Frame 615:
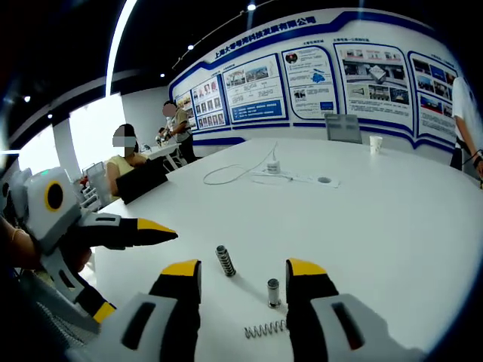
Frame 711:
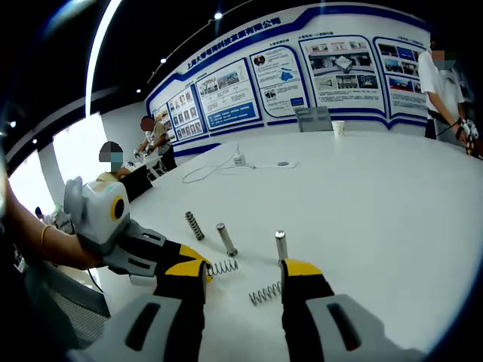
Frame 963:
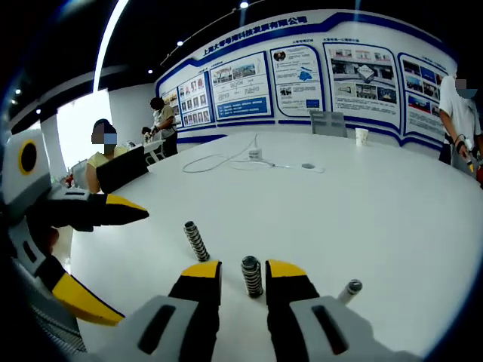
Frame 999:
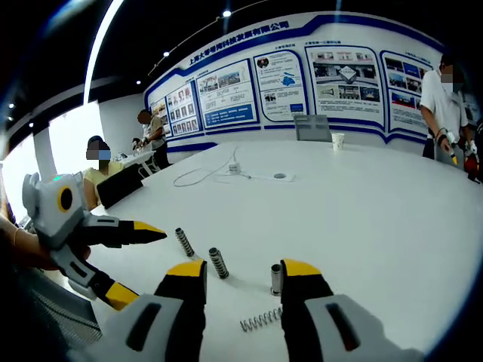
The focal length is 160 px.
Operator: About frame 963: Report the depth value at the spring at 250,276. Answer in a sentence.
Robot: The camera sees the spring at 250,276 at a depth of 0.11 meters.
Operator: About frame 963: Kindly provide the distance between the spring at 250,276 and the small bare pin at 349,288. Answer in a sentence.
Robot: The Euclidean distance from the spring at 250,276 to the small bare pin at 349,288 measures 0.08 meters.
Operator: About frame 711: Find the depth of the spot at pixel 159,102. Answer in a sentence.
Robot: Looking through the camera, the spot at pixel 159,102 is about 3.37 meters away.
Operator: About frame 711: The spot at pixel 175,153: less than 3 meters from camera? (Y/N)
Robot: N
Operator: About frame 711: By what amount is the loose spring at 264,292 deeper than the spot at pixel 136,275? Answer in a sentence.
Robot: The offset in depth of the loose spring at 264,292 relative to the spot at pixel 136,275 is 0.03 meters.
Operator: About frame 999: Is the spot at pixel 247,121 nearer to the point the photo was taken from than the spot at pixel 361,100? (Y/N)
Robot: N
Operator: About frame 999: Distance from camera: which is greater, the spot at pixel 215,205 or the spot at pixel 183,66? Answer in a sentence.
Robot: Between the spot at pixel 215,205 and the spot at pixel 183,66, the one lying at greater depth is the spot at pixel 183,66.
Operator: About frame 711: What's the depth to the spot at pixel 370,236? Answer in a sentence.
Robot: The distance from the camera to the spot at pixel 370,236 comes out to 0.17 meters.
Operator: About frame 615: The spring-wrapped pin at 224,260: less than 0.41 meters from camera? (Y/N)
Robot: Y
